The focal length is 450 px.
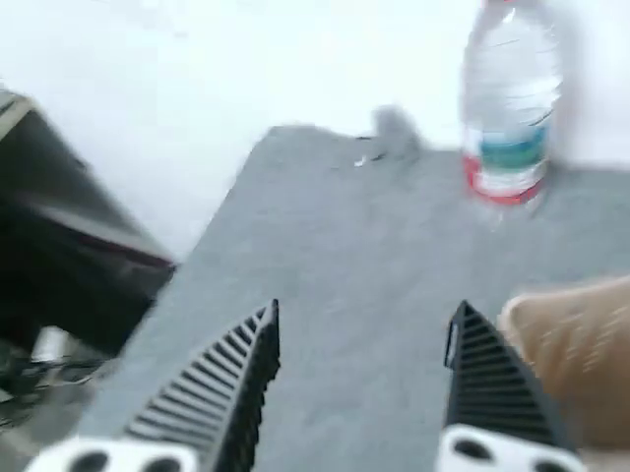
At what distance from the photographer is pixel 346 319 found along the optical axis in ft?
1.253

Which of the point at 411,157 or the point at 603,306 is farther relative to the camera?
the point at 411,157

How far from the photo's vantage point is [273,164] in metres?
0.506

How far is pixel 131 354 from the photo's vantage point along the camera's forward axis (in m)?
0.412

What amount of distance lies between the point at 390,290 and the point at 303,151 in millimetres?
198

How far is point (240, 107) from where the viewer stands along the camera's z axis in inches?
20.43

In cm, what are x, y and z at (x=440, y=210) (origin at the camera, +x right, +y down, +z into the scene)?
(12.6, -1.9, 41.7)

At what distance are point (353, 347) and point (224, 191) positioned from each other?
1.242 feet

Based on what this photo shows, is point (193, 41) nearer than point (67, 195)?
Yes

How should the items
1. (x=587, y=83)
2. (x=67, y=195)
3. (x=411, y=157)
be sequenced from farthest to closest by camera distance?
(x=67, y=195) → (x=411, y=157) → (x=587, y=83)

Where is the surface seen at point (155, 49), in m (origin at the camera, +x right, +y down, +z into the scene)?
(-0.165, -0.200, 0.493)

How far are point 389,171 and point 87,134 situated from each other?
18.79 inches

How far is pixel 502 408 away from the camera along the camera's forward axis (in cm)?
8.3

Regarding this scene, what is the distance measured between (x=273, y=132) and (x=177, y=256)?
47.0 centimetres

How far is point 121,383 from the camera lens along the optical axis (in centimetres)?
39.7

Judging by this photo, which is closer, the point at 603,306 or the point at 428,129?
the point at 603,306

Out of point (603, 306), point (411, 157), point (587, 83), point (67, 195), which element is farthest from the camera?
point (67, 195)

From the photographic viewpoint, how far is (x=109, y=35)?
0.497 metres

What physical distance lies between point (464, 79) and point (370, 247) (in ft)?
0.556

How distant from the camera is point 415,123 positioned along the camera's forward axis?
43.8 cm

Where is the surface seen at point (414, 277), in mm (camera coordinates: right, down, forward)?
(95, 40, 387)

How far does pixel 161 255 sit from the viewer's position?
89.0 cm

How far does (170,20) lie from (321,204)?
24.1cm
